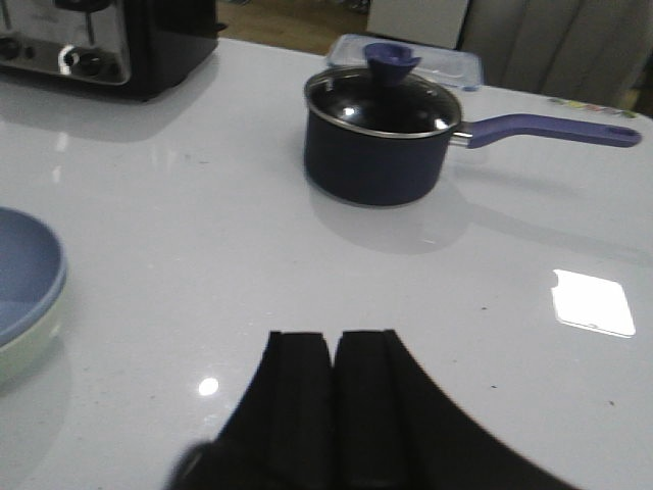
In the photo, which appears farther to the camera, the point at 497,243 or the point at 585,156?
the point at 585,156

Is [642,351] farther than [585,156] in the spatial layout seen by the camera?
No

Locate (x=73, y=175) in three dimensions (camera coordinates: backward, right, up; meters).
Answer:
(-0.531, -0.261, 0.061)

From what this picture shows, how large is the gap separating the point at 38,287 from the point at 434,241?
350 millimetres

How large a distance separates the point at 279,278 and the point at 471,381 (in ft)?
0.587

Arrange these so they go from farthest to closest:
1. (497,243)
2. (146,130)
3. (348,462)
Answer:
1. (146,130)
2. (497,243)
3. (348,462)

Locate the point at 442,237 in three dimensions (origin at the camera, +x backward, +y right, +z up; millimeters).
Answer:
(-517, 122, -4)

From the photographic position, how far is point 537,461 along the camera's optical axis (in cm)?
33.5

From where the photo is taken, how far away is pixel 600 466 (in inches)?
13.30

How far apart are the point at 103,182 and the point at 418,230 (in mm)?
332

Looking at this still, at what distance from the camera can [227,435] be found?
0.080 metres

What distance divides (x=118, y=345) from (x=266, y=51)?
63.7 centimetres

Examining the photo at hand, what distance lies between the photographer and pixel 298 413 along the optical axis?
86mm

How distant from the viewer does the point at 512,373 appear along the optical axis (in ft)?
1.281

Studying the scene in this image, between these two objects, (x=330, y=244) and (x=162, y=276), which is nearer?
(x=162, y=276)

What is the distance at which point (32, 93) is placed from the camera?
65.5cm

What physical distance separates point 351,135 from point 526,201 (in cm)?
23.8

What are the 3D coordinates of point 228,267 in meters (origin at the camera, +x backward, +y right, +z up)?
(-0.447, -0.085, -0.031)

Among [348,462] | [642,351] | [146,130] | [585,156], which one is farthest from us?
[585,156]

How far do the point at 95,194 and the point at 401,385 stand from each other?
19.10 inches

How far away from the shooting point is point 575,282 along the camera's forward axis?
484 mm

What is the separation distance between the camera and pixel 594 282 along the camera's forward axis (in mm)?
487

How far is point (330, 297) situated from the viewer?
1.417 ft
